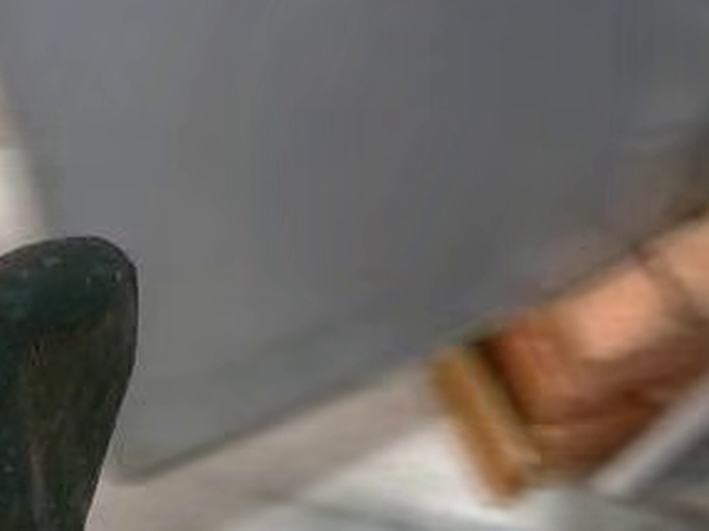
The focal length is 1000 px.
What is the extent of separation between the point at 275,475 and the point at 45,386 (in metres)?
0.811

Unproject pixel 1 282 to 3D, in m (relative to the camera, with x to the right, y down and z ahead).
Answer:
(-0.029, 0.001, 0.083)

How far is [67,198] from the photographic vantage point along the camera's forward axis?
16.91 inches

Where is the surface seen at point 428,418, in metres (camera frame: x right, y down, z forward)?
(0.066, 0.136, 0.902)

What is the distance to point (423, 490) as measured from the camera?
86.6 centimetres

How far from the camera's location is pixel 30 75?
0.365m

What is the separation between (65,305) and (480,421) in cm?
80.8

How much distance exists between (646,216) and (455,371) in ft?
0.753

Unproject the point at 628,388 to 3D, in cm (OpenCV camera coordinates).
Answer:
(21.7, 9.7, 79.4)

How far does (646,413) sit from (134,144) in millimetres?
559

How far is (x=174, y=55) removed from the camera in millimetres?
387

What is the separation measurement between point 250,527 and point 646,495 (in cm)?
33.7

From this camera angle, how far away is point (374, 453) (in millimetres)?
883

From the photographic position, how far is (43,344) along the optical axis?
0.253 feet

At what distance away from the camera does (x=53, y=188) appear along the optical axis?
0.420m

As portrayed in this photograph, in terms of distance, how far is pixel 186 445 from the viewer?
722mm

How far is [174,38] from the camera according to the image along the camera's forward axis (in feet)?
1.247
